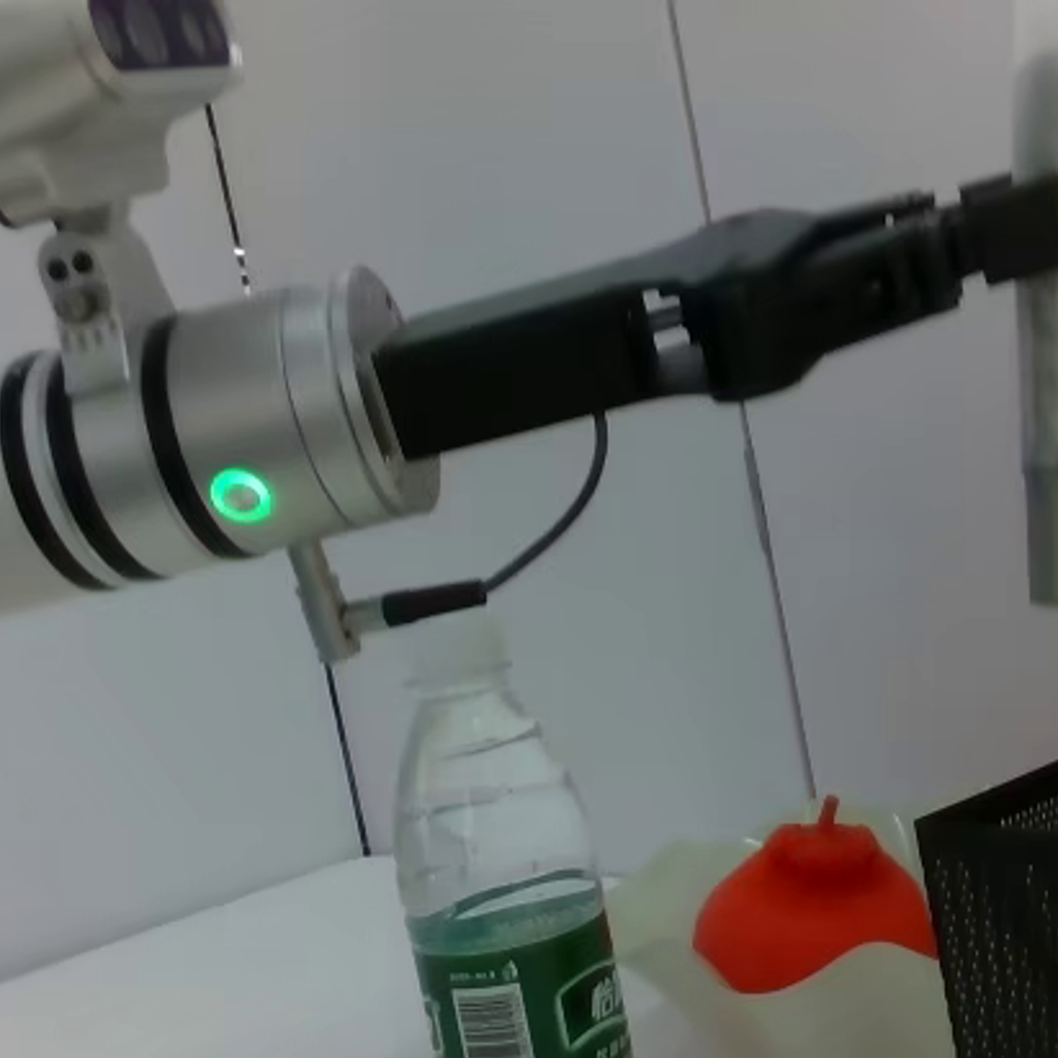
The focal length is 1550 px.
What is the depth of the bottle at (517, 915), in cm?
46.1
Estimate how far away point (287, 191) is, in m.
0.939
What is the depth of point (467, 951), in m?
0.447
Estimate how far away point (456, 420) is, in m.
0.365
